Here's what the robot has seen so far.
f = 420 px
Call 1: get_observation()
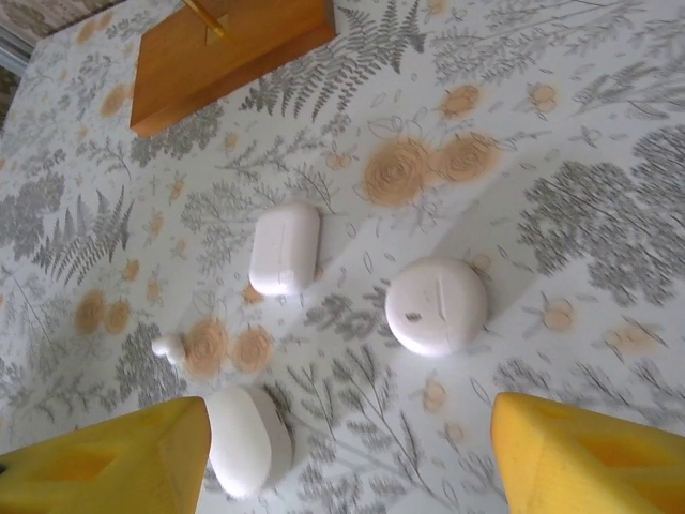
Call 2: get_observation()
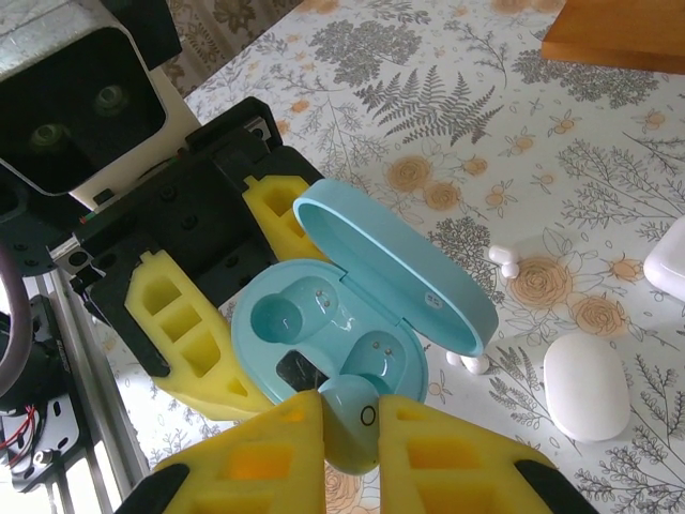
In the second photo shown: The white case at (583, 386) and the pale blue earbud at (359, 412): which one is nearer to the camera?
pale blue earbud

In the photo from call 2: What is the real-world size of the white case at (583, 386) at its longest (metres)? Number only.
0.058

